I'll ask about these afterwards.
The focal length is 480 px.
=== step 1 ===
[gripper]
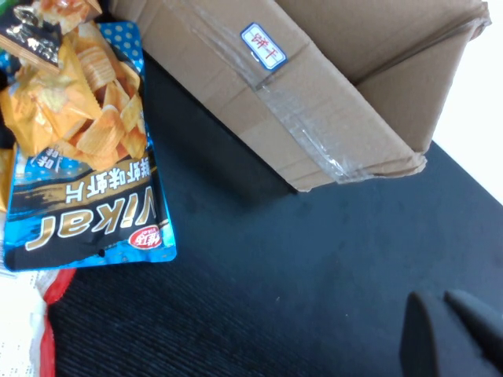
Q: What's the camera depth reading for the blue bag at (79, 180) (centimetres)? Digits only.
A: 39.4
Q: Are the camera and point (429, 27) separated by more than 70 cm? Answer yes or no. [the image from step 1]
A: no
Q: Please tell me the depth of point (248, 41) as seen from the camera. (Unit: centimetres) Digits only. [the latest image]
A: 38.0
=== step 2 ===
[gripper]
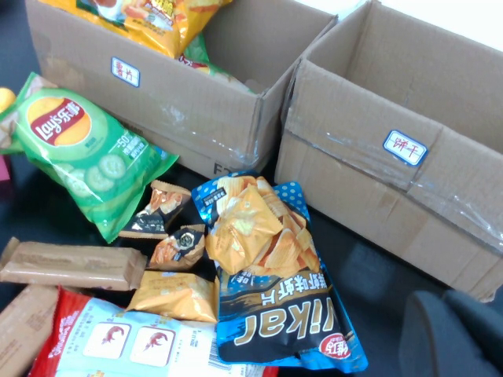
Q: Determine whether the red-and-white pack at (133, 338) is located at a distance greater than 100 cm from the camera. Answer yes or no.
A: no
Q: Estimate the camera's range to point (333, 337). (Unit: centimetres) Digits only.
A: 45.4
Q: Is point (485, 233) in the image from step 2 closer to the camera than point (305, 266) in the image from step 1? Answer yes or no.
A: yes
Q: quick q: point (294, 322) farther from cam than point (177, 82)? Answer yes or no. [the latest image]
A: no
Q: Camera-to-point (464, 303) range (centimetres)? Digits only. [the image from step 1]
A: 10.7
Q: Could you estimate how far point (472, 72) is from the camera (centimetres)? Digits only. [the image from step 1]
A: 57.7
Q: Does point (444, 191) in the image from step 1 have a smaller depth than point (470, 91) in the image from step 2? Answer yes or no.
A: no
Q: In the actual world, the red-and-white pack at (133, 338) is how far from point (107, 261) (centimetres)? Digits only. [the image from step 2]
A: 10.6
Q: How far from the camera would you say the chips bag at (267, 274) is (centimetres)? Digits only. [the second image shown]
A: 46.9
